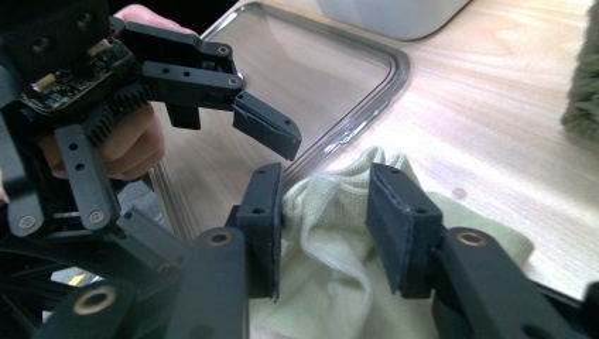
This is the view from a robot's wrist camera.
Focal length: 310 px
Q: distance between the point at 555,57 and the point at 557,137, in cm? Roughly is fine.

5

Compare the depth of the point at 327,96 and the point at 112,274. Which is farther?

point at 327,96

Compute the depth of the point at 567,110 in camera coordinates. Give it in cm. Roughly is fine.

13

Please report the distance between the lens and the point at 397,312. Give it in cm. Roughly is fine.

10

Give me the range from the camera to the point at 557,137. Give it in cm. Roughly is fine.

14

